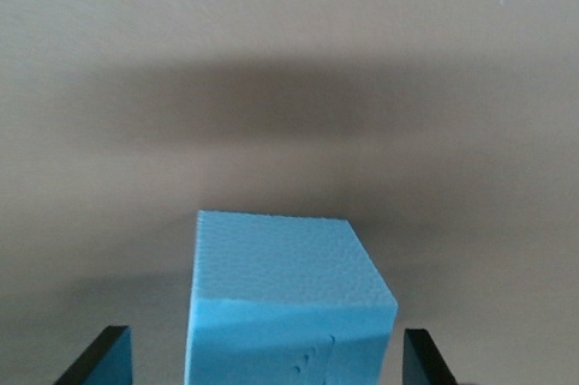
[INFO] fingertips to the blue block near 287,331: 40 millimetres
